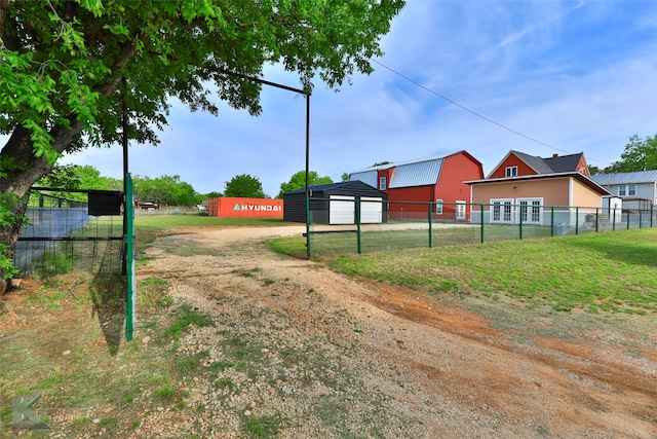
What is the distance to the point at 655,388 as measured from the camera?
2793mm

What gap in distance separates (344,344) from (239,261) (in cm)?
510

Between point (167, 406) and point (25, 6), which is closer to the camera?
point (167, 406)

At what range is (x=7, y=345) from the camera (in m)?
3.08

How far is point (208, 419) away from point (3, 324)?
3.18 metres

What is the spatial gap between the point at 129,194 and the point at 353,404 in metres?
3.05

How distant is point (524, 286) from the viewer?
6055mm

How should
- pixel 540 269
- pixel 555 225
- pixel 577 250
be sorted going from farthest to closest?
pixel 555 225, pixel 577 250, pixel 540 269

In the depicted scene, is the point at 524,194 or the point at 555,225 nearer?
the point at 555,225

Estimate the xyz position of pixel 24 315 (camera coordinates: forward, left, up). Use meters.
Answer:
(3.72, 3.78, -1.19)

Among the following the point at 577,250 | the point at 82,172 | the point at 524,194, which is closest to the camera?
the point at 82,172

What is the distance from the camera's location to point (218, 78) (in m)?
7.97

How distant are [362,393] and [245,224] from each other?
79.8 ft

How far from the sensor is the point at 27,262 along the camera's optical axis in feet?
15.5

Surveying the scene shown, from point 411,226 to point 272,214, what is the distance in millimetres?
35977

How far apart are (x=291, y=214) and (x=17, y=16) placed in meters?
26.5

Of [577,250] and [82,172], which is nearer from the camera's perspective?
[82,172]

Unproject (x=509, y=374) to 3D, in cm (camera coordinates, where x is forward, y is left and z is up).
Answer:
(294, -177, -152)

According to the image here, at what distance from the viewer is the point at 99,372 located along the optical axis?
274 cm

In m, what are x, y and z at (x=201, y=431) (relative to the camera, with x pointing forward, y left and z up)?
(2.07, 0.87, -1.46)

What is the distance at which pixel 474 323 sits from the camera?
4285mm

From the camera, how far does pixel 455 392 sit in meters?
2.62

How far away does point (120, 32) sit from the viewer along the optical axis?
10.3 feet
